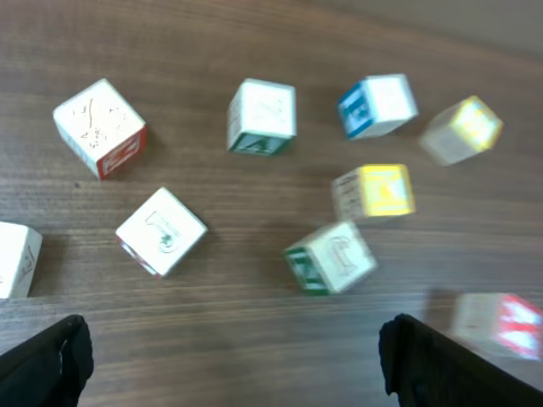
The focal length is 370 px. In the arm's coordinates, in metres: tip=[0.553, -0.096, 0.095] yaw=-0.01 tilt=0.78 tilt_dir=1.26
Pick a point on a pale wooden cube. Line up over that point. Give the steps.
Pale wooden cube: pixel (330, 260)
Spot straight below the gripper: (184, 321)
Error right in the image ≈ 0.070 m
Error up in the image ≈ 0.031 m
Image right, in the arm's axes = (cos(yaw), sin(yaw)) = (cos(-0.01), sin(-0.01)) = (1.000, -0.010)
Image up, in the arm's axes = (-sin(yaw), cos(yaw)) = (0.010, 1.000)
Move = error right × image right + error up × image up = 0.070 × (1.000, -0.010) + 0.031 × (0.010, 1.000) = (0.070, 0.030) m
Goal = tip + move = (0.553, -0.096) + (0.070, 0.030) = (0.623, -0.066) m
Length of the move = √(0.070² + 0.030²) = 0.076 m
Already lined up (within 0.02 m)? 0.076 ≥ 0.02, so no
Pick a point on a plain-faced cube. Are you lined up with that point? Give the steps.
Plain-faced cube: pixel (260, 114)
Spot straight below the gripper: (184, 321)
Error right in the image ≈ 0.031 m
Error up in the image ≈ 0.108 m
Image right, in the arm's axes = (cos(yaw), sin(yaw)) = (cos(-0.01), sin(-0.01)) = (1.000, -0.010)
Image up, in the arm's axes = (-sin(yaw), cos(yaw)) = (0.010, 1.000)
Move = error right × image right + error up × image up = 0.031 × (1.000, -0.010) + 0.108 × (0.010, 1.000) = (0.032, 0.108) m
Goal = tip + move = (0.553, -0.096) + (0.032, 0.108) = (0.585, 0.012) m
Length of the move = √(0.032² + 0.108²) = 0.113 m
Lined up (within 0.02 m)? 0.113 ≥ 0.02, so no
